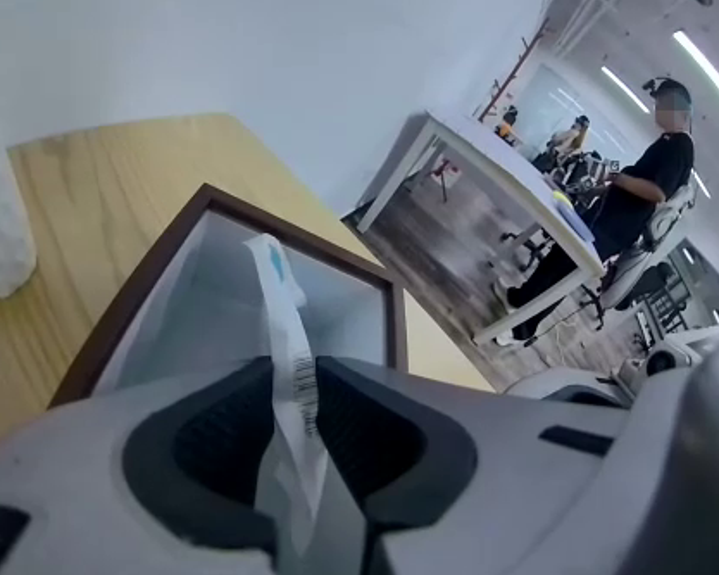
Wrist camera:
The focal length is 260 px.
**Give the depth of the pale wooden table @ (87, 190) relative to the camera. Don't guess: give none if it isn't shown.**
5.3 inches

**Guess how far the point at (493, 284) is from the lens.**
81.7 inches

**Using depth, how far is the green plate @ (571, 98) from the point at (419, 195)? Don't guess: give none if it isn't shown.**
none

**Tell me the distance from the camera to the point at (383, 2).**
13.4 inches

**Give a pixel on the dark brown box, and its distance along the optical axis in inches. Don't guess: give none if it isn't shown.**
(343, 263), 5.6 inches

